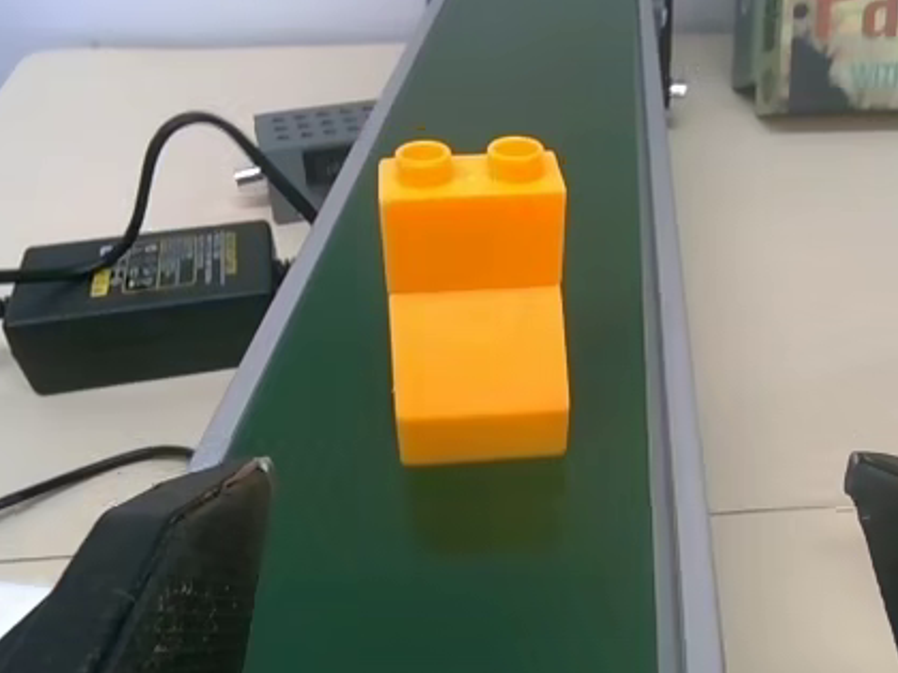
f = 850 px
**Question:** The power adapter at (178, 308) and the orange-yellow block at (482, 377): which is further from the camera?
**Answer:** the power adapter

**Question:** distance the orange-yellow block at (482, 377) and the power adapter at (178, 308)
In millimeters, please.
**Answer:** approx. 170 millimeters

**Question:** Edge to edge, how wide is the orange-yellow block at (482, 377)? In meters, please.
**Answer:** approx. 0.031 meters

